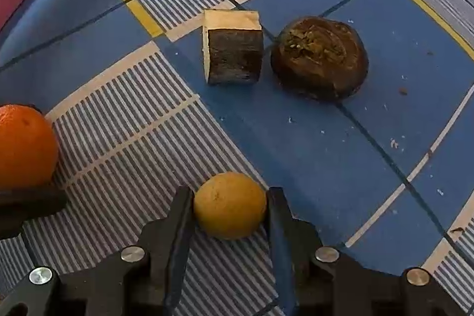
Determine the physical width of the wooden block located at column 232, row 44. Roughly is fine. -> That'd be about 24 mm.
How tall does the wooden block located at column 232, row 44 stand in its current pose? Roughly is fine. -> It stands 31 mm high.
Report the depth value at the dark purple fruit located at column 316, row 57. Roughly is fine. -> 127 mm from the camera.
